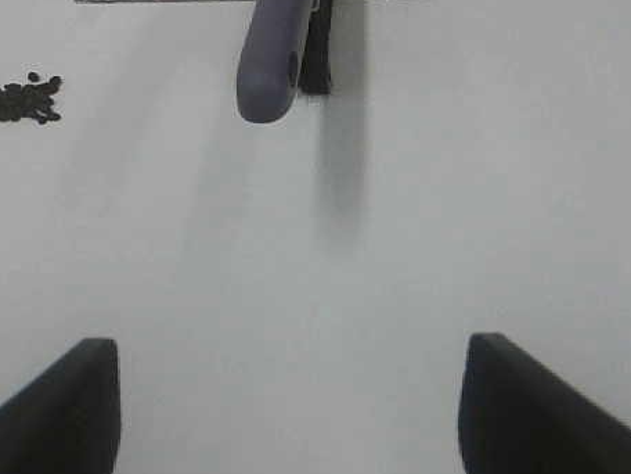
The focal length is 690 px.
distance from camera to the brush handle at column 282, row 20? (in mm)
340 mm

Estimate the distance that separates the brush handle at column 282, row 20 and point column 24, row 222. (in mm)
214 mm

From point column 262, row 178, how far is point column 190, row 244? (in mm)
67 mm

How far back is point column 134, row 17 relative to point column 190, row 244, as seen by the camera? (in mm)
138 mm

